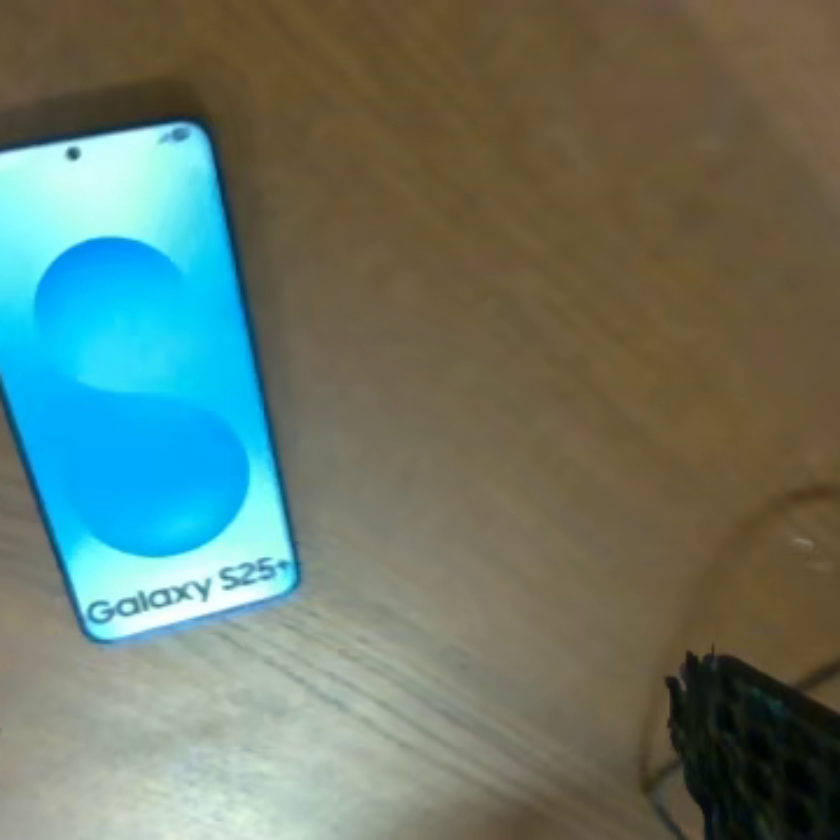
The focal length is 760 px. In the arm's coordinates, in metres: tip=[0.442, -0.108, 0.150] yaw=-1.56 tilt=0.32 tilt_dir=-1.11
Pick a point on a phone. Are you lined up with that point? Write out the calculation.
Phone: at (87, 225)
Going straight down, the gripper lands at: (199, 383)
Offset right in the picture ≈ -0.028 m
Offset up in the picture ≈ 0.047 m
Picture right, in the arm's axes = (cos(yaw), sin(yaw)) = (cos(-1.56), sin(-1.56)) = (0.011, -1.000)
Picture up, in the arm's axes = (-sin(yaw), cos(yaw)) = (1.000, 0.011)
Move = offset right * picture right + offset up * picture up = -0.028 * (0.011, -1.000) + 0.047 * (1.000, 0.011) = (0.047, 0.029) m
Goal = tip + move = (0.442, -0.108) + (0.047, 0.029) = (0.489, -0.079) m
Length of the move = sqrt(0.047^2 + 0.029^2) = 0.055 m
Lined up (within 0.02 m)? 0.055 >= 0.02, so no
